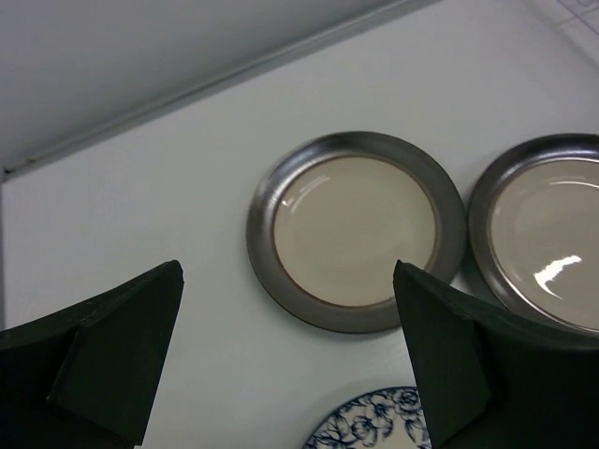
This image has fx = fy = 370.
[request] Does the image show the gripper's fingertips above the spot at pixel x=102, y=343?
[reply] Yes
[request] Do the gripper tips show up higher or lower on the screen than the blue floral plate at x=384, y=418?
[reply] Higher
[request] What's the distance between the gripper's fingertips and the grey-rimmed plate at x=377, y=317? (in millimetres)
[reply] Approx. 216mm
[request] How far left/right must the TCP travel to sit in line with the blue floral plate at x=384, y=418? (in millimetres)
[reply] Right: 77mm
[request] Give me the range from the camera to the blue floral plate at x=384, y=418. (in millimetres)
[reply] Approx. 317mm
